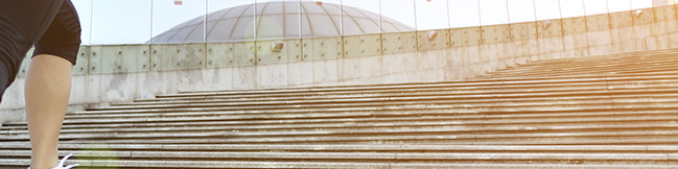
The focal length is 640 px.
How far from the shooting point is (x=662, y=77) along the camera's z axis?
30.4 ft

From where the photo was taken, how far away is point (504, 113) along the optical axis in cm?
732

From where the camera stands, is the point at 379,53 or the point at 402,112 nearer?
the point at 402,112

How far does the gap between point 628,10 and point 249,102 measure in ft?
54.6

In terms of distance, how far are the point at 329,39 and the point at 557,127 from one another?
9713mm

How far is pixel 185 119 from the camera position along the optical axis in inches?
312

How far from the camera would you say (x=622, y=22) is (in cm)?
2170

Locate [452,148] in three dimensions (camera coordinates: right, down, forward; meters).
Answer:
(0.88, 0.51, 5.27)

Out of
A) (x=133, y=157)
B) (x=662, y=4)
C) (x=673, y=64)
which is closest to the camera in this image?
(x=133, y=157)

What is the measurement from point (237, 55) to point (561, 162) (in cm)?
1036

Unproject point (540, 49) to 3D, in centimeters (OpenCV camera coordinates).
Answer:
(585, -103, 2005)

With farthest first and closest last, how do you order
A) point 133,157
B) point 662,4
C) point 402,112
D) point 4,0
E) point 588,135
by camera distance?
1. point 662,4
2. point 402,112
3. point 588,135
4. point 133,157
5. point 4,0

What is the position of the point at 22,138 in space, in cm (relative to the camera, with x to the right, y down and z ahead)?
(-349, 59, 660)

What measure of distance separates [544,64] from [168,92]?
8.56 meters

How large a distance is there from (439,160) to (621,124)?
8.39ft

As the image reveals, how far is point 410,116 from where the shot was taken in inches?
296

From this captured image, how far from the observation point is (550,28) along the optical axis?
804 inches

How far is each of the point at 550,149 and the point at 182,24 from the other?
11028mm

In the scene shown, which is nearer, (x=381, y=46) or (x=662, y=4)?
(x=381, y=46)

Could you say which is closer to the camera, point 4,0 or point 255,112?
point 4,0

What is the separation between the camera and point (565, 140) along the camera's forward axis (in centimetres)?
614

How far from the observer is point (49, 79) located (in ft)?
5.72

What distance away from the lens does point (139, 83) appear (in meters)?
12.3
